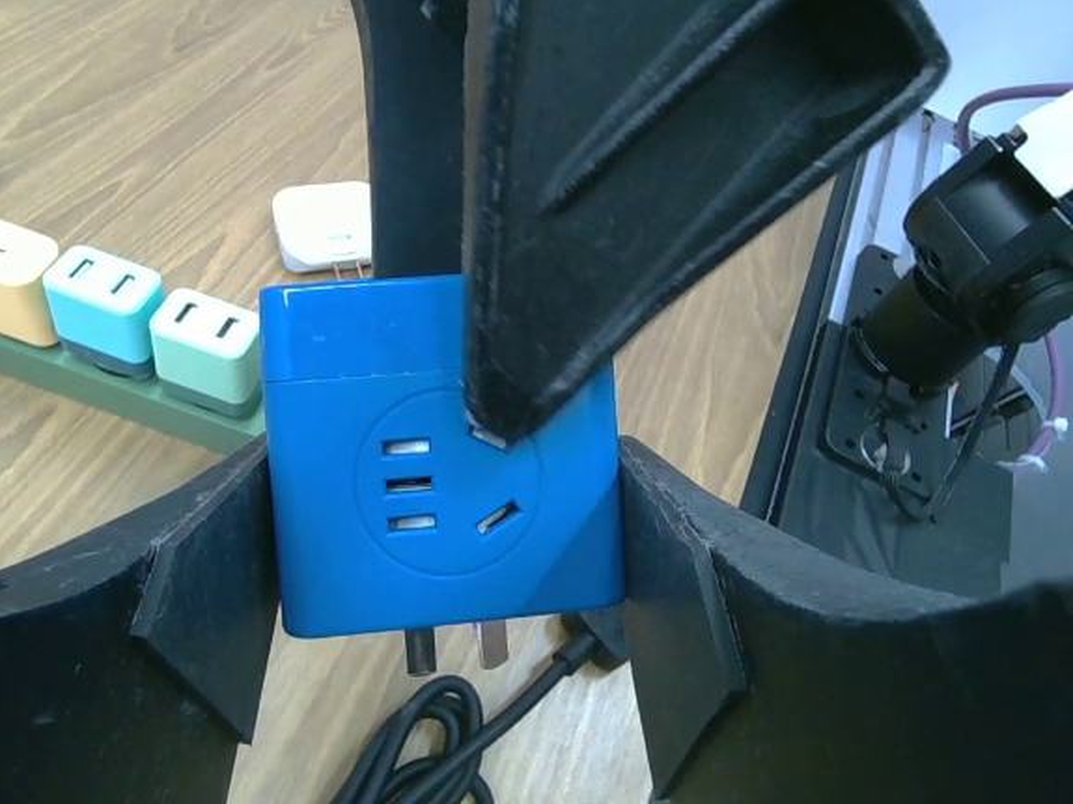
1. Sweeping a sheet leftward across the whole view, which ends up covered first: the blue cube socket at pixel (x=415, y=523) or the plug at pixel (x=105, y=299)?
the blue cube socket
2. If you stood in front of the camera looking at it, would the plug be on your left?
no
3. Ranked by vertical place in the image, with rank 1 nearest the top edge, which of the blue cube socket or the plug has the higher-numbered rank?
the blue cube socket
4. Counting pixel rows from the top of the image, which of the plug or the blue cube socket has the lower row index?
the plug
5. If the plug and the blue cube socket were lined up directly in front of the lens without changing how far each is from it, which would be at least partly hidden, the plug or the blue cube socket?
the plug
